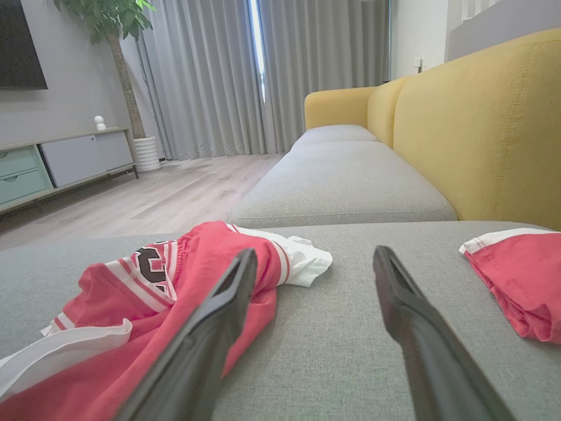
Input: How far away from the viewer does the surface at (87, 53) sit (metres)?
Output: Somewhere near 3.029 metres.
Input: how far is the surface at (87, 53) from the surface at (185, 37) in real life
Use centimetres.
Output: I get 109.1 centimetres.
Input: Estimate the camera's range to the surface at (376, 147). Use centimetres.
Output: It's about 134.5 centimetres away.
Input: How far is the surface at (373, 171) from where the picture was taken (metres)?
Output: Its depth is about 0.869 metres.
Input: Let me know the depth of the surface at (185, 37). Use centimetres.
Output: It's 362.4 centimetres away.
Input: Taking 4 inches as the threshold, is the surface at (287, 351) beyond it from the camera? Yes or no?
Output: yes
